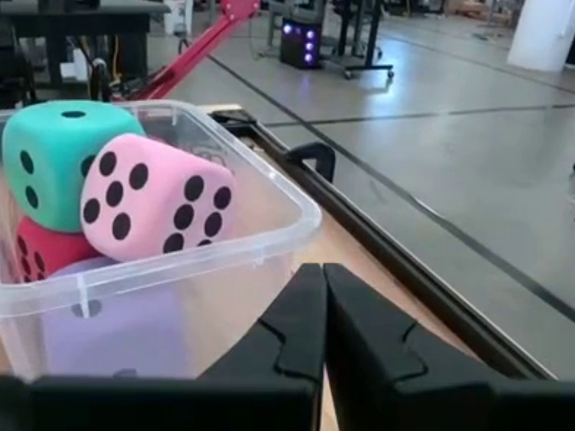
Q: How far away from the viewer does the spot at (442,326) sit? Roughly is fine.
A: 0.4m
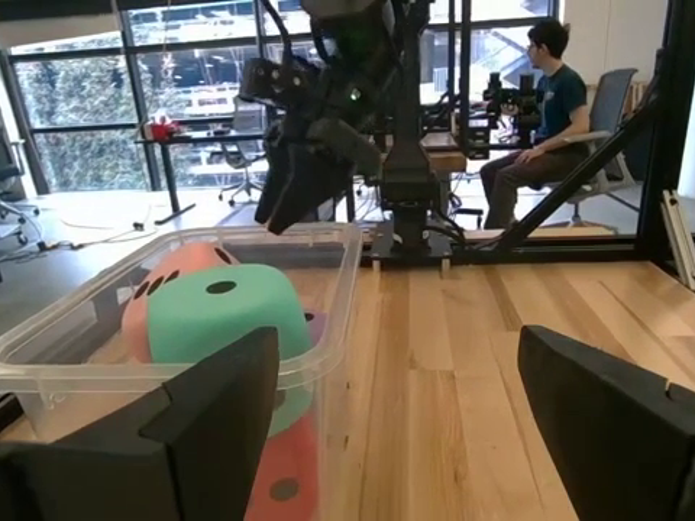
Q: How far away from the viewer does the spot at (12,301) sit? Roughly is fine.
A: 2.9m
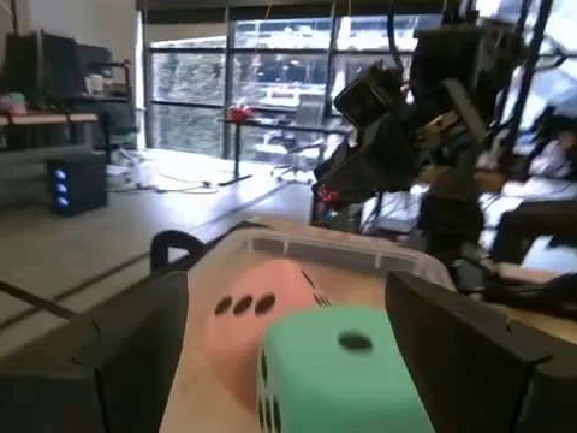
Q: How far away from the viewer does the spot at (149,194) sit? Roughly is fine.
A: 4.1m
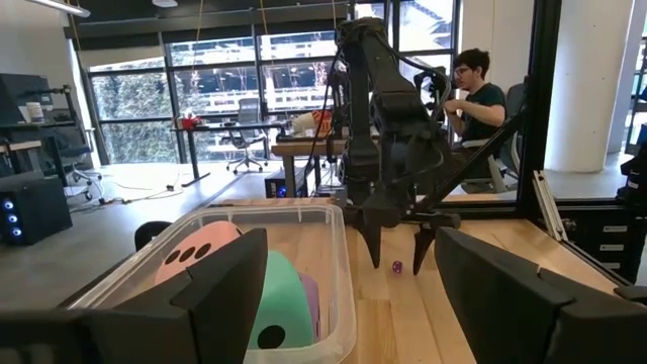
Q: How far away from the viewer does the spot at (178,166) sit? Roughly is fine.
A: 4.5m
